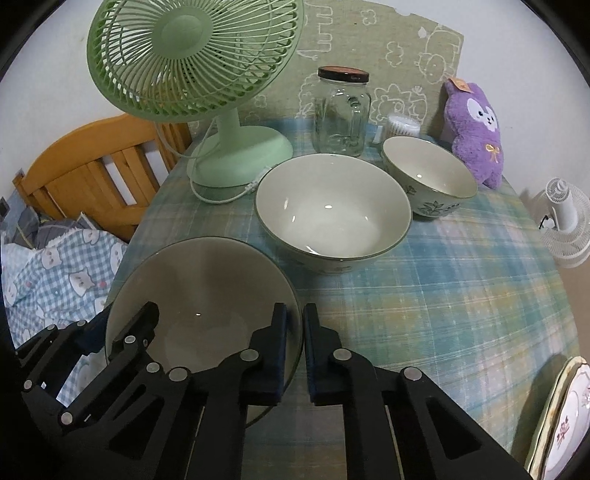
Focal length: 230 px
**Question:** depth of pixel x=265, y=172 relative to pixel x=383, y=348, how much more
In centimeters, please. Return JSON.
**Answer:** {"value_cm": 10.9}

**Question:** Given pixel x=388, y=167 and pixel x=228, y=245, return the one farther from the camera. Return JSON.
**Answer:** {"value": "pixel x=388, y=167"}

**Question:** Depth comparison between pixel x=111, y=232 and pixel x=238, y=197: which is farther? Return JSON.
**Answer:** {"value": "pixel x=111, y=232"}

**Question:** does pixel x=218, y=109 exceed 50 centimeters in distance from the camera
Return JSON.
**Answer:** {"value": false}

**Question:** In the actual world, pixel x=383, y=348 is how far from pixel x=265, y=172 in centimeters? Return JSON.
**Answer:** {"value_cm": 23.9}

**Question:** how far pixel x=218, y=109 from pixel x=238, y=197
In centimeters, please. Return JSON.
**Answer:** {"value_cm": 11.3}

